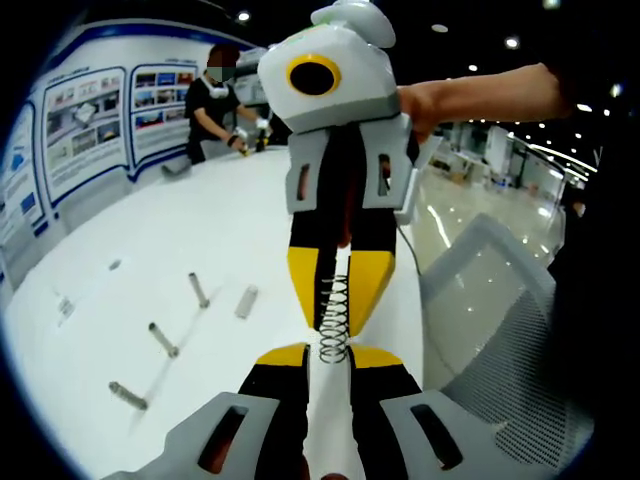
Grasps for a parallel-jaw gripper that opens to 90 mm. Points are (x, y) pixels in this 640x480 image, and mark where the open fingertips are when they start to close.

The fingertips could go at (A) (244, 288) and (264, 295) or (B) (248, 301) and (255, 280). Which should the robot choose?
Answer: A

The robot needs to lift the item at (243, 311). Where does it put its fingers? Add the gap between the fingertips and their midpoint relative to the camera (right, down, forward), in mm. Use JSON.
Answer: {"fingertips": [[232, 294], [266, 308]], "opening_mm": 59, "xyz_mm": [-106, 78, 277]}

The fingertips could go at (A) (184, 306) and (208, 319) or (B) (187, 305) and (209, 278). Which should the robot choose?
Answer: B

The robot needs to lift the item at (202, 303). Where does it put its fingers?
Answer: [[187, 286], [210, 296]]

